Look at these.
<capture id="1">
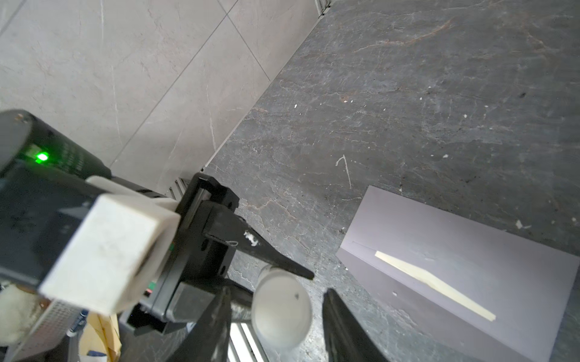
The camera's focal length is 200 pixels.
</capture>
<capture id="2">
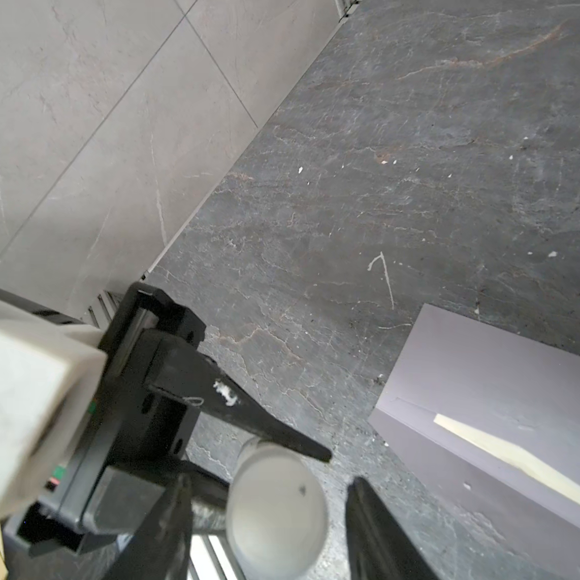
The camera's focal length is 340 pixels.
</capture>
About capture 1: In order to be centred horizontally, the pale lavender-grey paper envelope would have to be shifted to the left.
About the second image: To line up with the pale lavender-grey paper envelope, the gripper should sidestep right.
